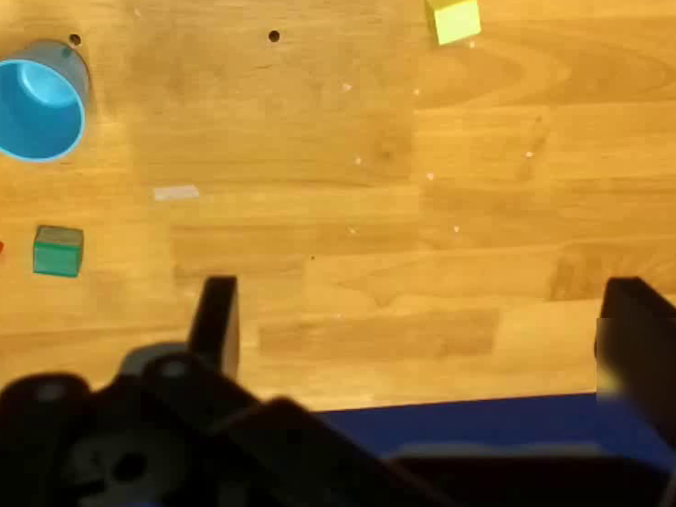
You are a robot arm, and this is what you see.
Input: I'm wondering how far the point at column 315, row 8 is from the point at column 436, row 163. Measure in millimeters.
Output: Straight line: 174 millimetres.
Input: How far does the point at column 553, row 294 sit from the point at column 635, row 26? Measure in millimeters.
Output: Straight line: 269 millimetres.
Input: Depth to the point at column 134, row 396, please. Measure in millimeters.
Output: Its depth is about 111 millimetres.
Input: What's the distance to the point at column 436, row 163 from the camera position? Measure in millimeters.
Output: Roughly 604 millimetres.
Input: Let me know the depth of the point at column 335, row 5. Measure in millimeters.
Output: Roughly 520 millimetres from the viewpoint.
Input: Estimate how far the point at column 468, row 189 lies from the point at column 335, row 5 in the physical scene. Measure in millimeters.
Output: ~208 millimetres
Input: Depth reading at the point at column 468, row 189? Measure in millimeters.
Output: It's about 623 millimetres away.
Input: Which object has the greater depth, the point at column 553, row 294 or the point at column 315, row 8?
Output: The point at column 553, row 294 sits farther back.
